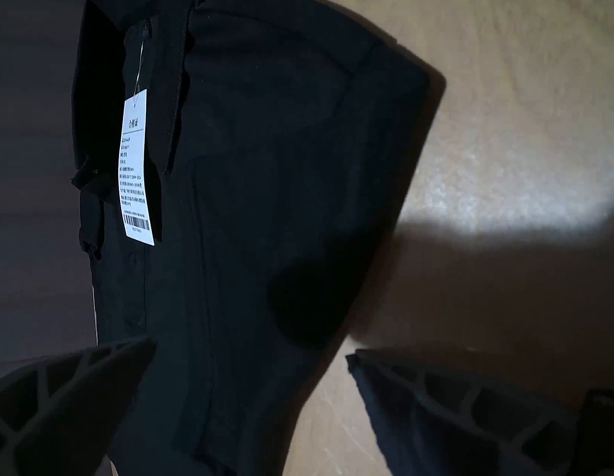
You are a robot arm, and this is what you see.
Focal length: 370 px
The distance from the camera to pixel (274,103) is 133 mm.
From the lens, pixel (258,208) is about 145 mm away.
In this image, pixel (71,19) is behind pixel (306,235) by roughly 669 mm.
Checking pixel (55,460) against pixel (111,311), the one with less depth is pixel (55,460).
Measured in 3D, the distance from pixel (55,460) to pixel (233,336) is 106 mm.
